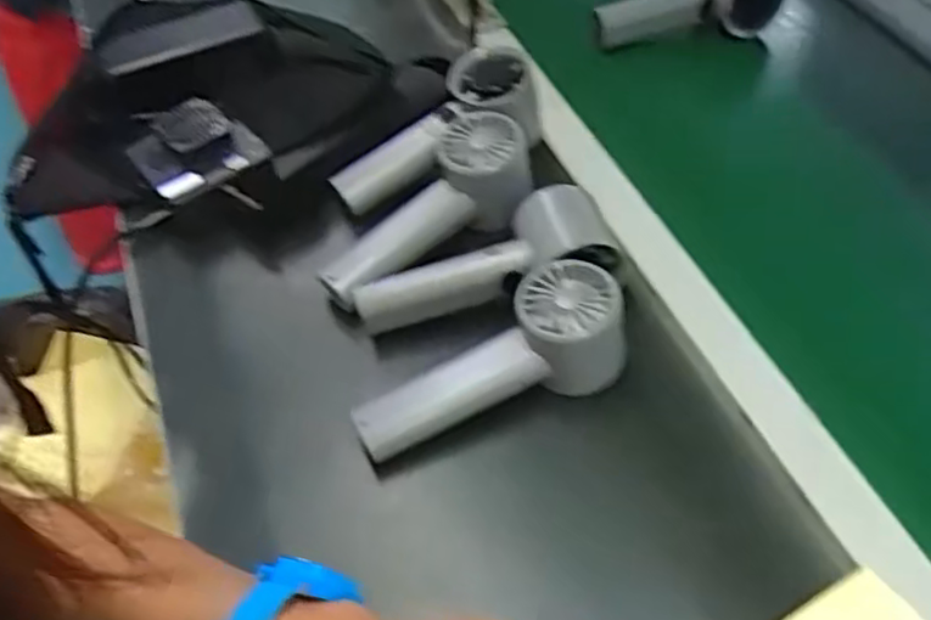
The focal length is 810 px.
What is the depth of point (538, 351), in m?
0.429
